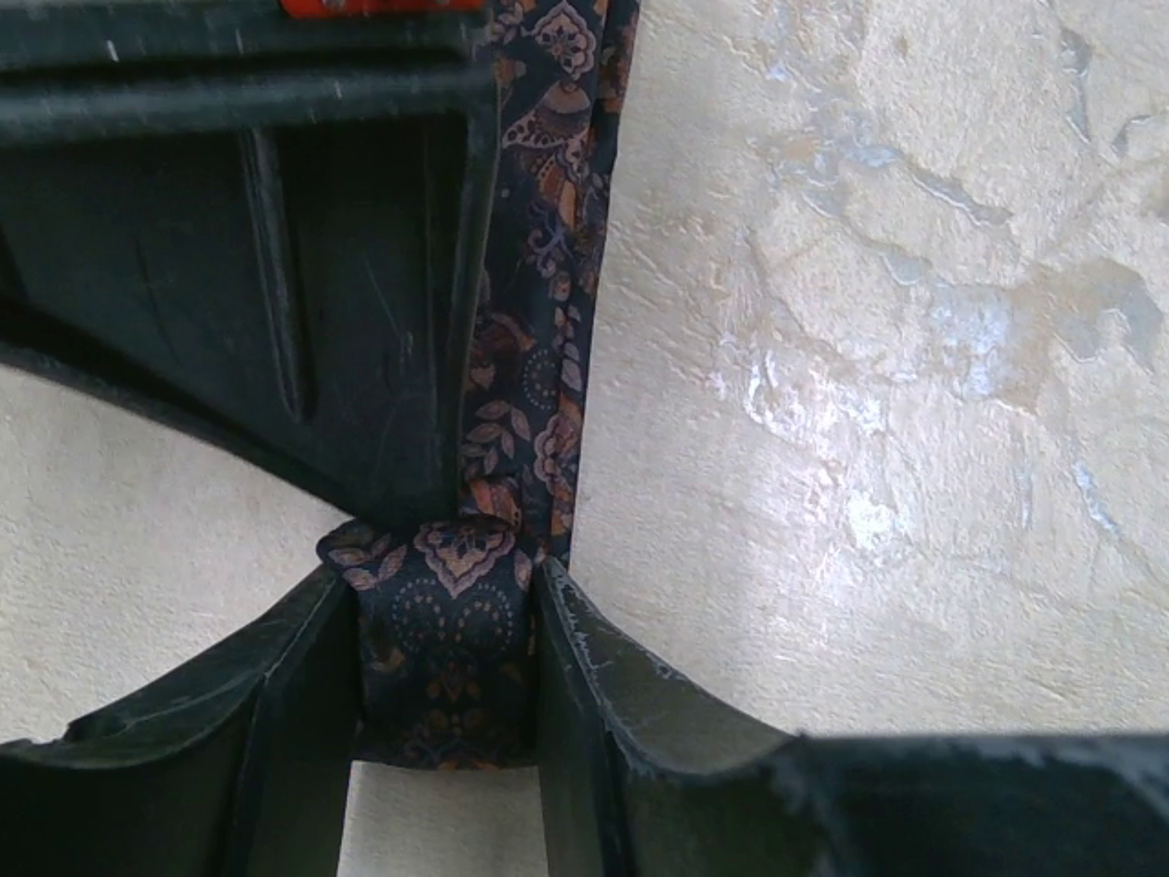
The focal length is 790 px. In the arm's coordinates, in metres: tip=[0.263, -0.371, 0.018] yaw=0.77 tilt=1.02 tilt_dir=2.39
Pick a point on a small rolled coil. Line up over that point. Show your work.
Small rolled coil: at (450, 640)
Where the gripper would land: (448, 571)
Gap right in the image ≈ 0.004 m
Gap up in the image ≈ -0.011 m
Image right, in the arm's axes = (cos(yaw), sin(yaw)) = (cos(0.77), sin(0.77)) = (0.718, 0.696)
Image up, in the arm's axes = (-sin(yaw), cos(yaw)) = (-0.696, 0.718)
Move = gap right × image right + gap up × image up = 0.004 × (0.718, 0.696) + (-0.011) × (-0.696, 0.718) = (0.011, -0.005) m
Goal = tip + move = (0.263, -0.371) + (0.011, -0.005) = (0.274, -0.376) m
Distance to move = √(0.011² + (-0.005)²) = 0.012 m
Lined up to begin with (within 0.02 m)? 0.012 < 0.02, so yes
